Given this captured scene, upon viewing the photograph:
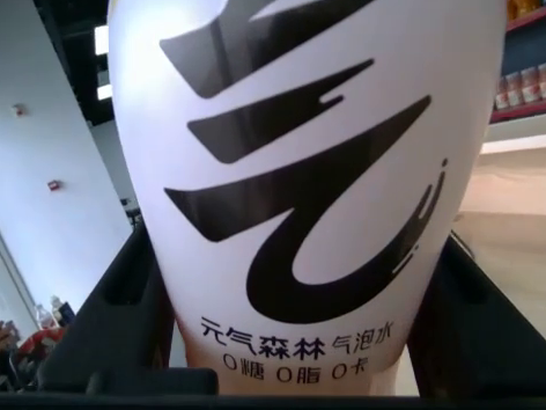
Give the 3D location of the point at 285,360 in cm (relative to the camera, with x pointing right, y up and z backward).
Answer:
(0.2, -3.1, -7.7)

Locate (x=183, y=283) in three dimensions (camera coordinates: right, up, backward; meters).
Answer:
(-0.018, -0.015, -0.074)

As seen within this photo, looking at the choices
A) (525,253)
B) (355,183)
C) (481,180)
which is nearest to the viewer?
(355,183)

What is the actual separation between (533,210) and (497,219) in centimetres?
6.1

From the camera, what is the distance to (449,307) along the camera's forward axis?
0.080 meters

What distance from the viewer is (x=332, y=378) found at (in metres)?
0.080

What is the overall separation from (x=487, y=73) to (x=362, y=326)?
0.048 meters

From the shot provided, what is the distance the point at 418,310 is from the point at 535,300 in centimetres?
51.3

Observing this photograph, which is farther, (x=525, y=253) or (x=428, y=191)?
(x=525, y=253)

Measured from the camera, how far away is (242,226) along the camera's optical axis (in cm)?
6.1

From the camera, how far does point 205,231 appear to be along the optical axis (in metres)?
0.063

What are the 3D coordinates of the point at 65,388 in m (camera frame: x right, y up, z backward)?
(-0.035, -0.031, -0.061)

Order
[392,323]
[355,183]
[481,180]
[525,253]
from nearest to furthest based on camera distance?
1. [355,183]
2. [392,323]
3. [525,253]
4. [481,180]

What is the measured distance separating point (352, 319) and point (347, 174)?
0.031m

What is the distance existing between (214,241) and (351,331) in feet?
0.107

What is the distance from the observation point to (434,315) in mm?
84

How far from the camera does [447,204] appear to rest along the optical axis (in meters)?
0.068

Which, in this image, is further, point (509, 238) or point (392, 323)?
point (509, 238)

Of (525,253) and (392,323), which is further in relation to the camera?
(525,253)

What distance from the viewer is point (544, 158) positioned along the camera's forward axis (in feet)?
2.169

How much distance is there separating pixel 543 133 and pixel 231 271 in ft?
2.078

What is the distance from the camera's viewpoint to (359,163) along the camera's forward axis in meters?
0.056

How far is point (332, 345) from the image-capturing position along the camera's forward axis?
7.5 centimetres
